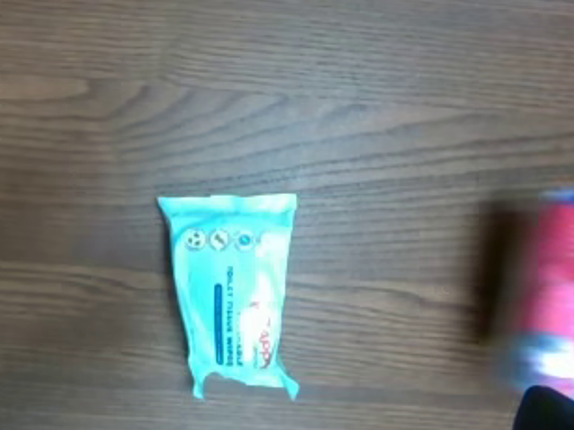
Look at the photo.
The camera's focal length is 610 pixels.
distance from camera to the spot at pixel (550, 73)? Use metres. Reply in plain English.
Along the camera's viewing axis, the spot at pixel (550, 73) is 0.451 metres out.

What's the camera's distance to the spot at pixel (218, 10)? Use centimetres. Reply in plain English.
From where the picture was taken, the spot at pixel (218, 10) is about 40.2 centimetres away.

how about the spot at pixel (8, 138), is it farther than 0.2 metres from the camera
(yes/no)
yes

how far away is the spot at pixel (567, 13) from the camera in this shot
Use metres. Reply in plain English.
The distance from the camera to the spot at pixel (567, 13) is 0.453 metres.

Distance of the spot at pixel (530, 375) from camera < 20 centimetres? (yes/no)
no

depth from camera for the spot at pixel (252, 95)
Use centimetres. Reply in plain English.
From where the picture was taken, the spot at pixel (252, 95) is about 40.7 centimetres away.

